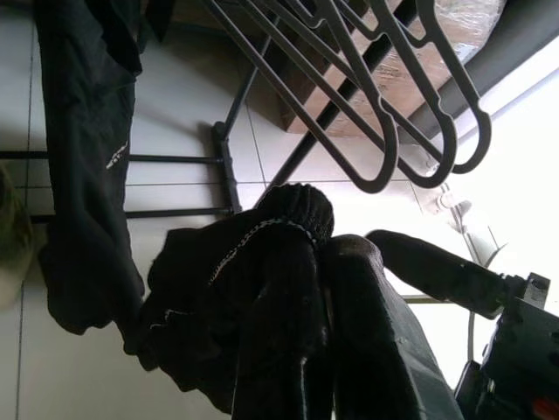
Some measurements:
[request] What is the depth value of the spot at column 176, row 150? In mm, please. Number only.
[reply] 884
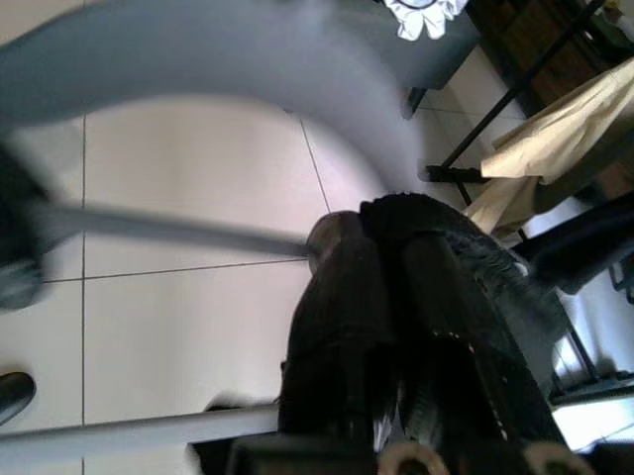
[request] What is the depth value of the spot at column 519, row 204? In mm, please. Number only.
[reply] 893
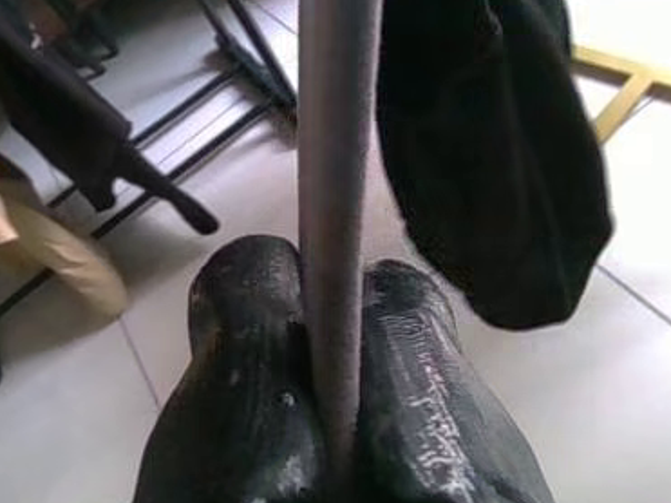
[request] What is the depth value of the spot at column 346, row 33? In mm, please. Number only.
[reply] 60
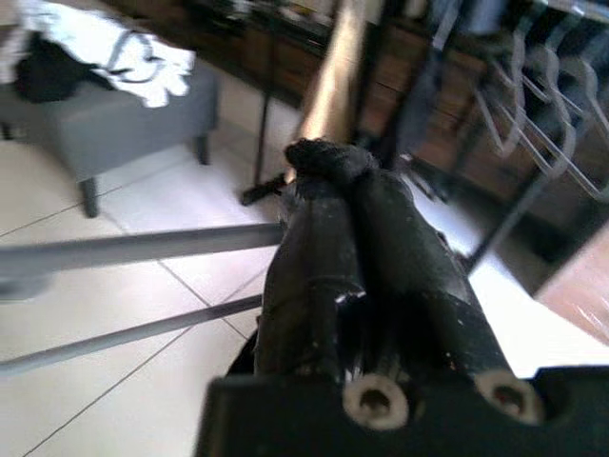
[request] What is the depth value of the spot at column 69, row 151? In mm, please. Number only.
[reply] 909
